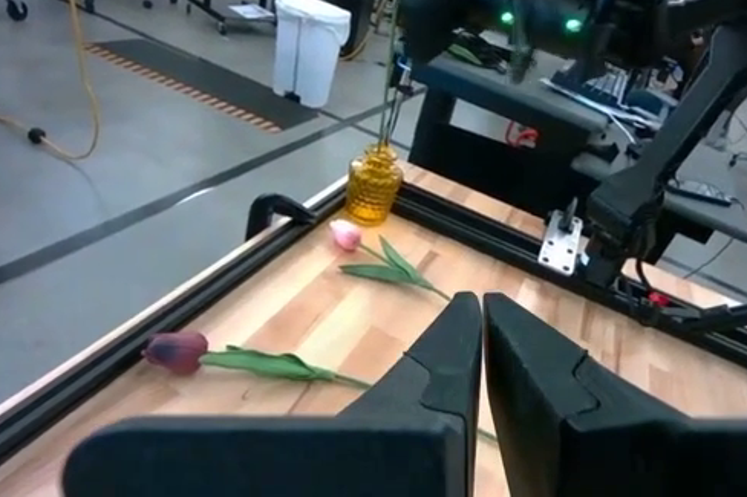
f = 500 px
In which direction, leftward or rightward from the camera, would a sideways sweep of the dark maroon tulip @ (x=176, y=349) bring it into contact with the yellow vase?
Rightward.
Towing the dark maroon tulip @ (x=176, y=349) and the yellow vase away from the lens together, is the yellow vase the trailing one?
No.
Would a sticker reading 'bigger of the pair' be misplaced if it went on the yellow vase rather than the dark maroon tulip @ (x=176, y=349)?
No.
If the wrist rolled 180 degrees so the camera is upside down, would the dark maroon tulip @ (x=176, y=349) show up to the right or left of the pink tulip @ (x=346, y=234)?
Right.
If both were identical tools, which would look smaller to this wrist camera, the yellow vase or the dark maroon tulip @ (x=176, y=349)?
The yellow vase.
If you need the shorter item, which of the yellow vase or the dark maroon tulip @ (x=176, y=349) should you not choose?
The yellow vase.
